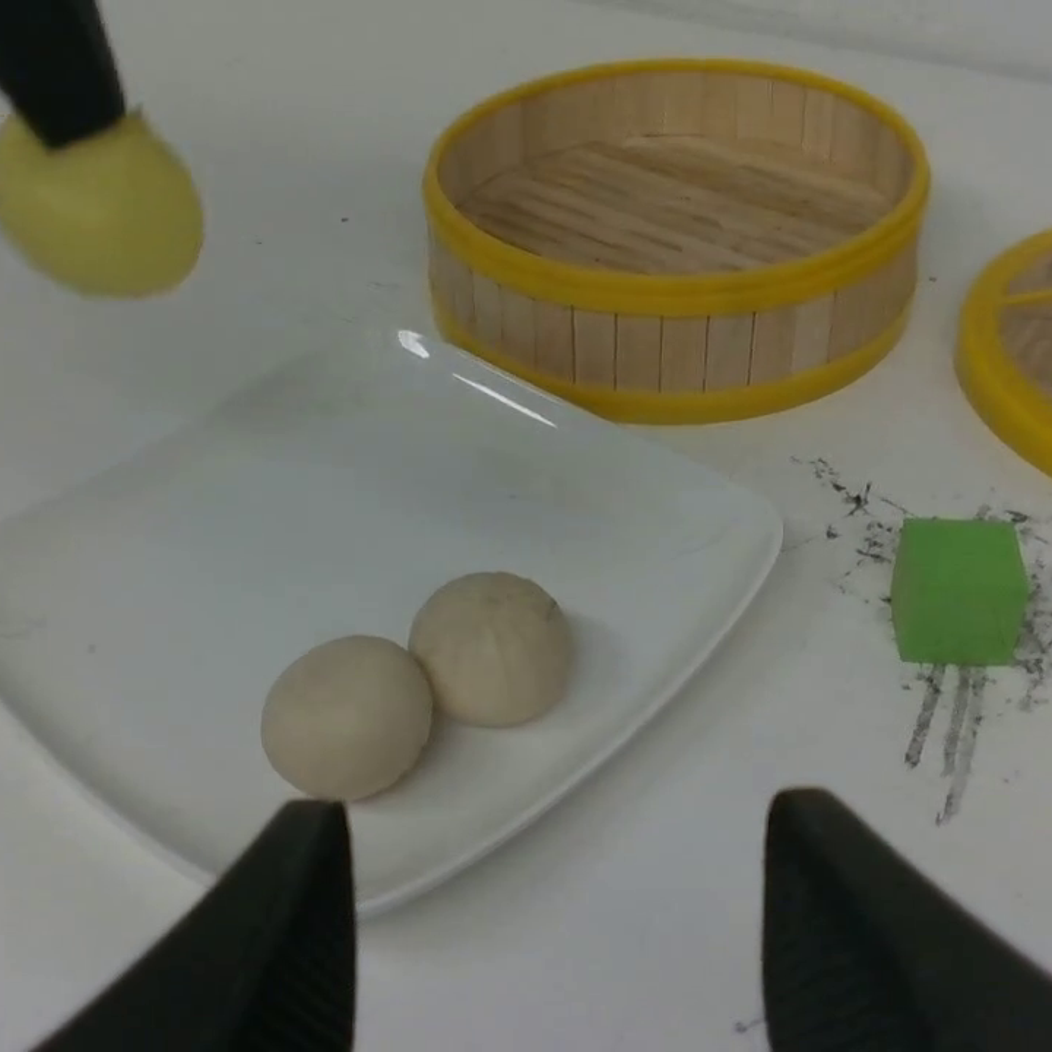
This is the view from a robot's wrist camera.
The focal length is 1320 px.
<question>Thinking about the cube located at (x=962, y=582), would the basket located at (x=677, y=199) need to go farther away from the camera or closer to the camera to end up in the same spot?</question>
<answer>Closer</answer>
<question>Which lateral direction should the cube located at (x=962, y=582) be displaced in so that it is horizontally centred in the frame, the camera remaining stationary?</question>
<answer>Left</answer>
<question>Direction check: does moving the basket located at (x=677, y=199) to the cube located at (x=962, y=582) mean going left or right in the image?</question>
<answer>Right</answer>
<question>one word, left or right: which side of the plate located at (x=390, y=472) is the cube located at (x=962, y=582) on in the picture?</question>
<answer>Right</answer>
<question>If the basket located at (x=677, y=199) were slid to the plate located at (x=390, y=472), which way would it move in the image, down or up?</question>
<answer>Down</answer>
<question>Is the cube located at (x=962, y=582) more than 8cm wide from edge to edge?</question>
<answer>No</answer>
